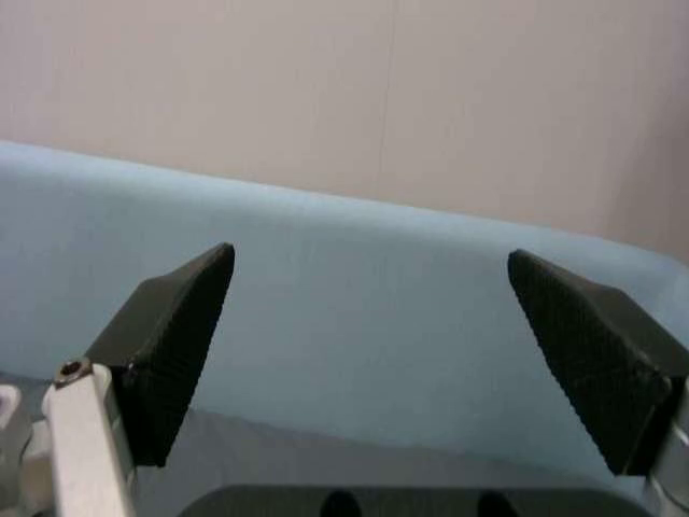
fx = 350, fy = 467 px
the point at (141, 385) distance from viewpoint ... 72 mm
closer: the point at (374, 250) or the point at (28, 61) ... the point at (374, 250)
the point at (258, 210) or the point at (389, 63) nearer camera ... the point at (258, 210)
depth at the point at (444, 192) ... 485 mm
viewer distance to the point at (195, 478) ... 409 mm
